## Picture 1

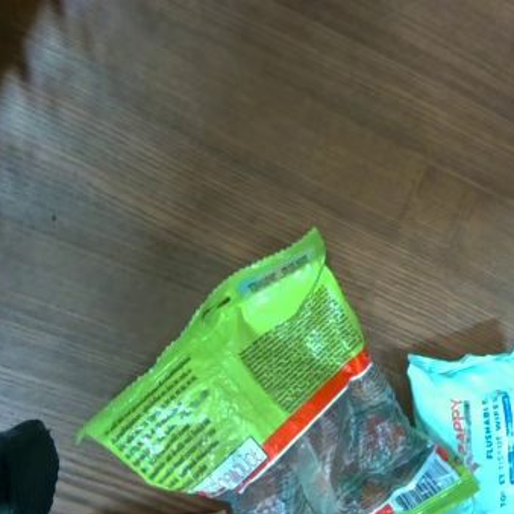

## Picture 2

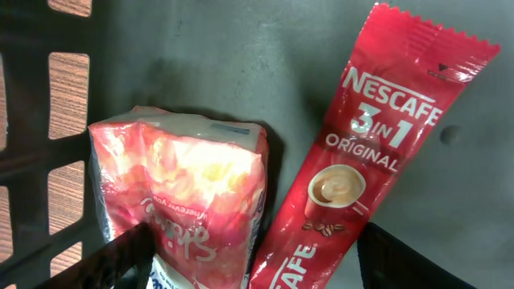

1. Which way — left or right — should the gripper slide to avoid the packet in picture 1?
left
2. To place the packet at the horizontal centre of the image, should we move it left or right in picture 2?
right
